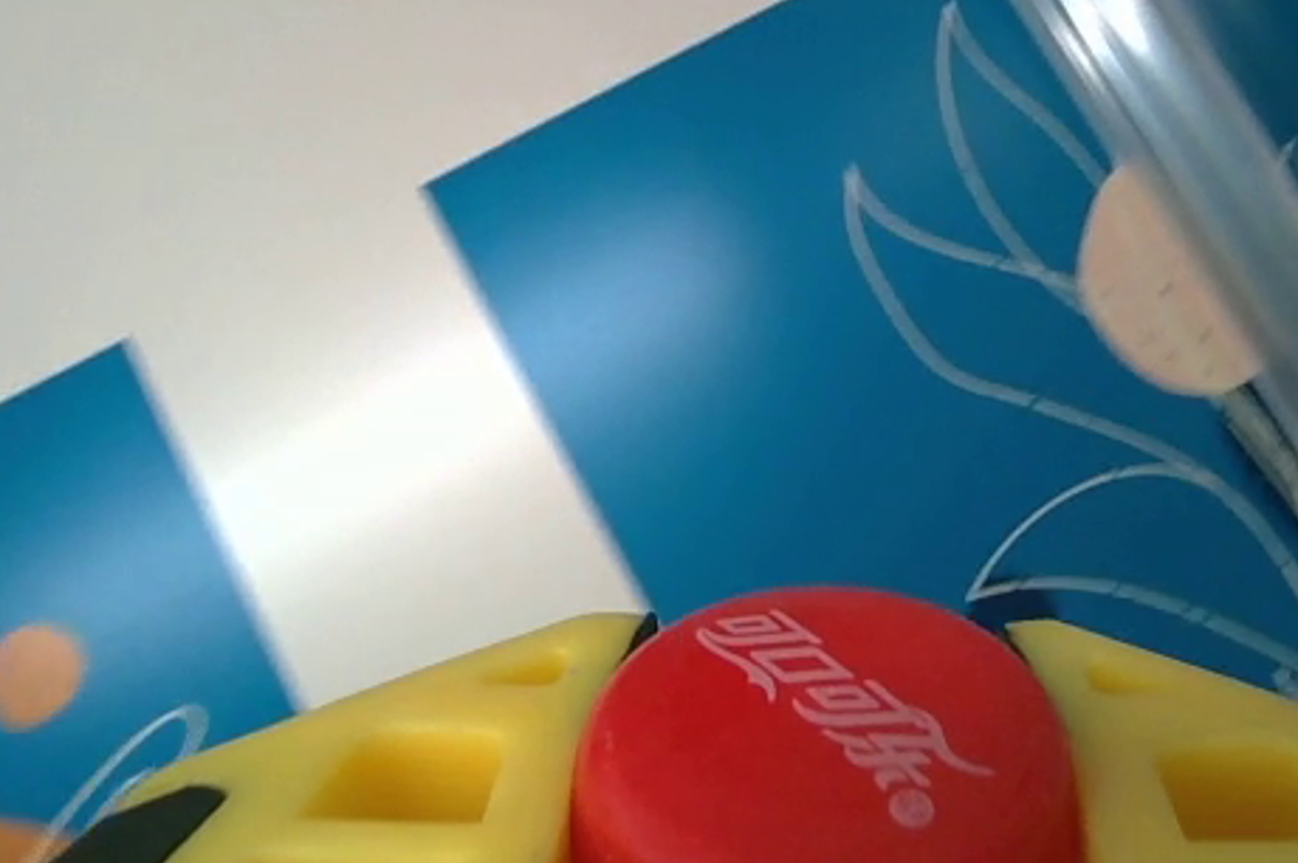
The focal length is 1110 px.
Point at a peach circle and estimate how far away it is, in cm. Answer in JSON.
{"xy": [1144, 283], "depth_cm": 44.6}
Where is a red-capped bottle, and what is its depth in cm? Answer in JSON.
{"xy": [825, 768], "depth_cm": 6.6}
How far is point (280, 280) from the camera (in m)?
0.423
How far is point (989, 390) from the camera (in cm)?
43.5
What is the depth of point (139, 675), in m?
0.393
